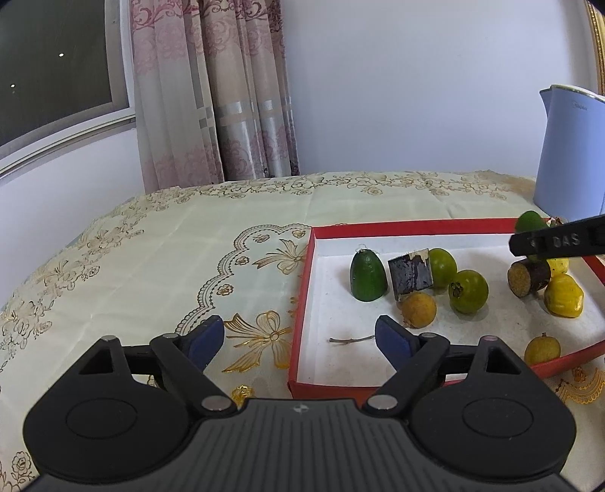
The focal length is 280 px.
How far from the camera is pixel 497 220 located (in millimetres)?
270

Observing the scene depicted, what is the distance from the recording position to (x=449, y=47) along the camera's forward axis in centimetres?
76.4

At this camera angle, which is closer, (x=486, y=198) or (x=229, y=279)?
(x=229, y=279)

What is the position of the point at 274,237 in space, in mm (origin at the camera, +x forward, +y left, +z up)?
(361, 33, 18)

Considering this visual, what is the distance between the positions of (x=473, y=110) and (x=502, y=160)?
0.774ft

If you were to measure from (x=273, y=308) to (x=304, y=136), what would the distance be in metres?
1.15

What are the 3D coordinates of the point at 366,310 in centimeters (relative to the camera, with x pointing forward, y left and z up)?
(22.8, -5.5, -4.9)

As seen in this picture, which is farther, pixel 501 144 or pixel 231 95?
pixel 501 144

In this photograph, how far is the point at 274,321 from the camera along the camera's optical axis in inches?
9.18

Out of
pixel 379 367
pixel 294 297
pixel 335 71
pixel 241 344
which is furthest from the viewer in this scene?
pixel 335 71

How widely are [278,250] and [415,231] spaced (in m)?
0.16

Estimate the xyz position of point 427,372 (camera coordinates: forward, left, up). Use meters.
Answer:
(0.071, -0.037, -0.035)

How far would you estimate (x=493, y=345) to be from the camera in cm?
7.9

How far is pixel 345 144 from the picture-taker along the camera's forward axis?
1.17m

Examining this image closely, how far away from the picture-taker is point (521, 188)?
43.7cm

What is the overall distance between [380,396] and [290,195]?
1.423 feet

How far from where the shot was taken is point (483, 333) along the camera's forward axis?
185mm

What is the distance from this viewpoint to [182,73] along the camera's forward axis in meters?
0.66

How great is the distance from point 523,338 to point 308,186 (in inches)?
16.83

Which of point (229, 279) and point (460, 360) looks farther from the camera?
point (229, 279)

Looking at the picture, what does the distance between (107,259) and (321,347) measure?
1.174ft

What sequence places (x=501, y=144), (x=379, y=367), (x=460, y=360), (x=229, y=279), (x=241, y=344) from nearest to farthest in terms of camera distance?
(x=460, y=360)
(x=379, y=367)
(x=241, y=344)
(x=229, y=279)
(x=501, y=144)

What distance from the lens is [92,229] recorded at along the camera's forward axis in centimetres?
49.7
